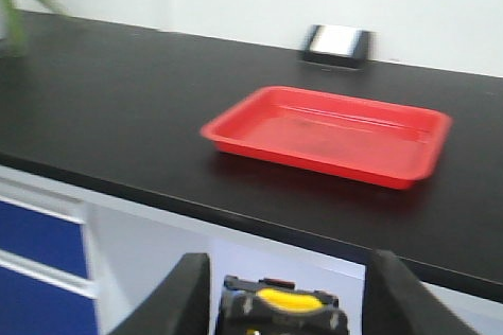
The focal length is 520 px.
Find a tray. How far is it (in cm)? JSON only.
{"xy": [376, 142], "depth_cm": 84.0}
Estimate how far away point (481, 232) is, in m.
0.626
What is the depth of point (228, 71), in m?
1.156
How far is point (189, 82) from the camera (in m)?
1.080
